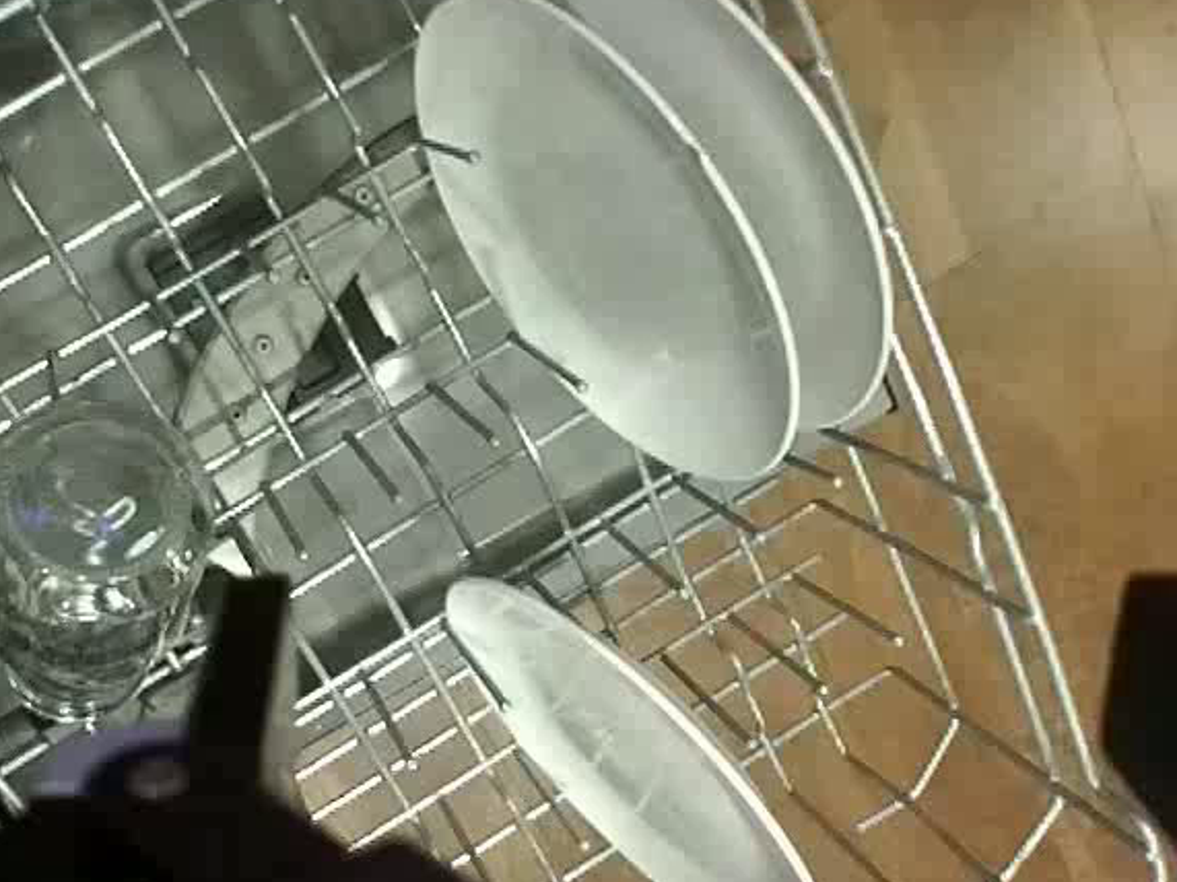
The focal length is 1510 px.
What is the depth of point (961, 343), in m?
1.349
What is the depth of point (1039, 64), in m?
1.289
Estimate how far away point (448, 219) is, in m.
0.644
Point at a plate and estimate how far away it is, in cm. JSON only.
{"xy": [609, 242], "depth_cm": 53.8}
